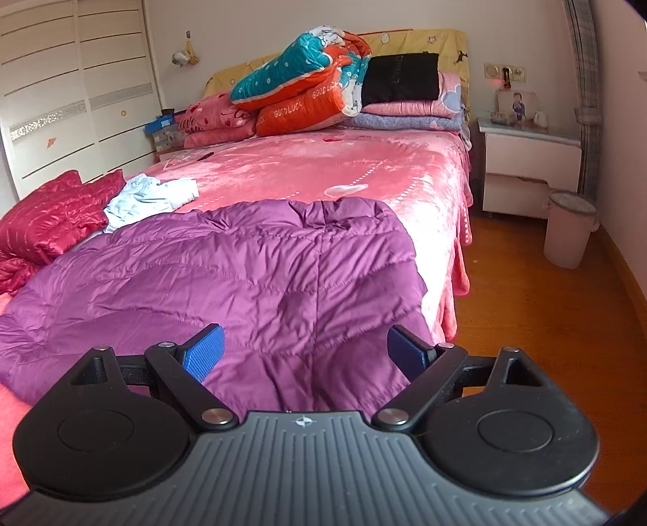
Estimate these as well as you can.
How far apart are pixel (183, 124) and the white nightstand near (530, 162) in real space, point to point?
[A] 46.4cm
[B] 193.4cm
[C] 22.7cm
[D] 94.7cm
B
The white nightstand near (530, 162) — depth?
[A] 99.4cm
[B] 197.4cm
A
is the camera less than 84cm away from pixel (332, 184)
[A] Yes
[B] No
A
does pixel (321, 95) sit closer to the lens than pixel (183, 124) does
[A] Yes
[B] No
A
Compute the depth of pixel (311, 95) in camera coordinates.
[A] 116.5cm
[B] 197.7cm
A
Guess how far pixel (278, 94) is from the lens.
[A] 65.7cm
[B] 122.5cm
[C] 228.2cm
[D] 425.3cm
B
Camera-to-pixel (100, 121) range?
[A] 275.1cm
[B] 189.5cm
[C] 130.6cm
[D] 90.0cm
B
